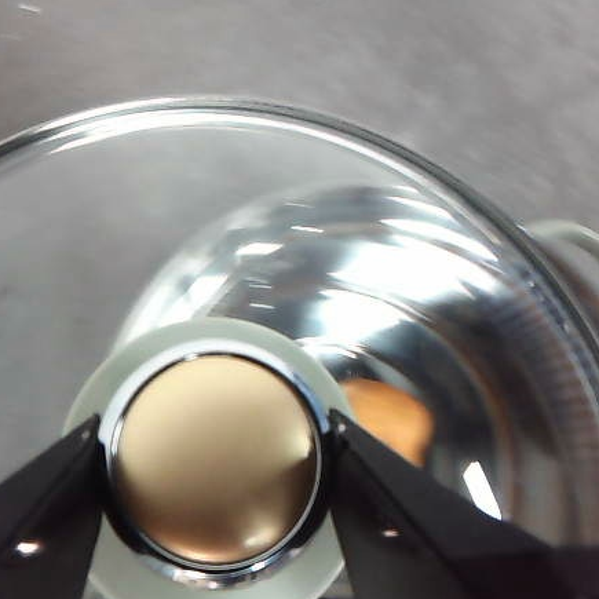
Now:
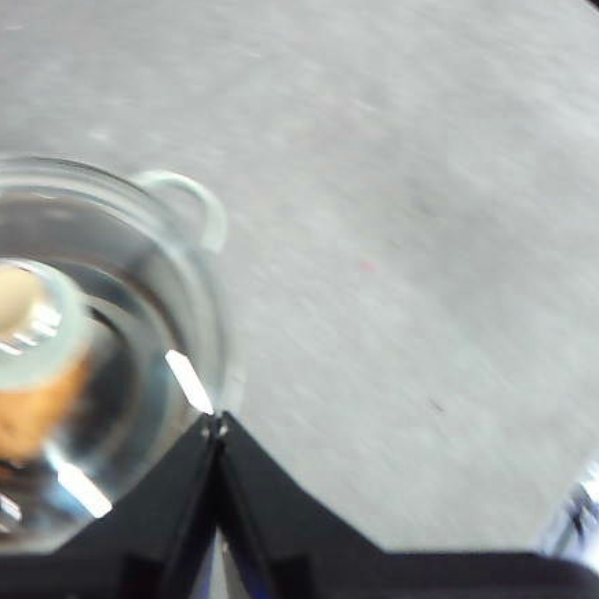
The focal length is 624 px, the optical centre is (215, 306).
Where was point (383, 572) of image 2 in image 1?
on the gripper
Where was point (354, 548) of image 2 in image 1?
on the gripper
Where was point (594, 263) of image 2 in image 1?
out of view
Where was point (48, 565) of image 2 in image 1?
on the gripper
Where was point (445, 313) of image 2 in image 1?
out of view
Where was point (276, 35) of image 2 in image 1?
out of view
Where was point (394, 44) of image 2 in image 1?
out of view
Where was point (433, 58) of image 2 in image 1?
out of view
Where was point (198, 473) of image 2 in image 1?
on the gripper
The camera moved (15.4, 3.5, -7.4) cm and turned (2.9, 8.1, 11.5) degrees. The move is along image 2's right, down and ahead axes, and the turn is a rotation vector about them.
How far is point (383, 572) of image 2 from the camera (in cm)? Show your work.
Match in image 1: it moves with the camera, so can't triangulate
Estimated depth ≈ 5.5 cm
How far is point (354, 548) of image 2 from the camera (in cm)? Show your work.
Match in image 1: it moves with the camera, so can't triangulate
Estimated depth ≈ 7.7 cm
